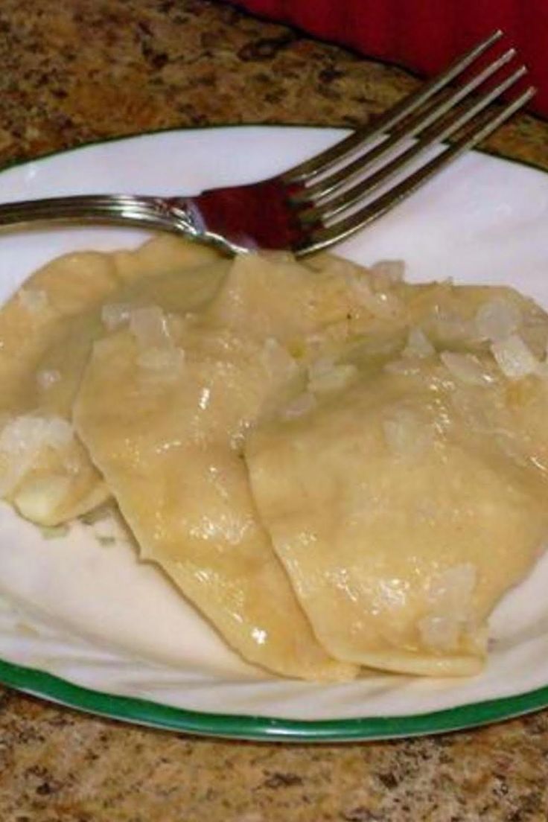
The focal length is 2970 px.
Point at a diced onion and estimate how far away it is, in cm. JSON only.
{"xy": [449, 607], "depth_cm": 57.3}
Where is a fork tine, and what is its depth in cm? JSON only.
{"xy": [412, 180], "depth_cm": 66.7}
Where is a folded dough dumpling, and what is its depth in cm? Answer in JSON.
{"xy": [196, 459], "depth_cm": 59.1}
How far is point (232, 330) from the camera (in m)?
0.614
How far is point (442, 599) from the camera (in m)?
0.573
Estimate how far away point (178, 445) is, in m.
0.594
